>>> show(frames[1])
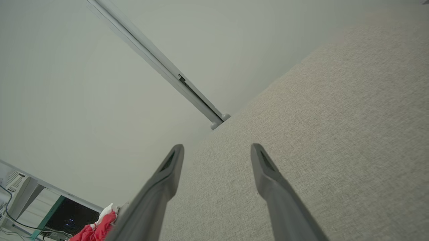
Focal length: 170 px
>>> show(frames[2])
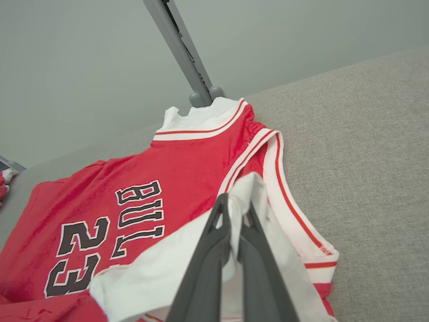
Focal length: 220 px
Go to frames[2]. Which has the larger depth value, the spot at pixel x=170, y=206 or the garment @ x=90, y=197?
garment @ x=90, y=197
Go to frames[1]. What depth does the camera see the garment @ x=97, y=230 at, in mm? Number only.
437
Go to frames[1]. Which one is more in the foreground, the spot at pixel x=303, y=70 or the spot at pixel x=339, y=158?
spot at pixel x=339, y=158
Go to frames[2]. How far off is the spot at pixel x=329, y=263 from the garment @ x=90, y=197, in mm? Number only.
298
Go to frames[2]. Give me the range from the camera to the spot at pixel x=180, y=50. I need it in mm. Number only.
626
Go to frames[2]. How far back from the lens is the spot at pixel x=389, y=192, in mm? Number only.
166
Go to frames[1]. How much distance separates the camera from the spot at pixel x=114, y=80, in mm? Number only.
701
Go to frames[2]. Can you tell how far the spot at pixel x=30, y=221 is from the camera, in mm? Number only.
329
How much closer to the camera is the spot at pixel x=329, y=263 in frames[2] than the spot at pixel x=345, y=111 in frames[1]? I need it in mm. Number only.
69
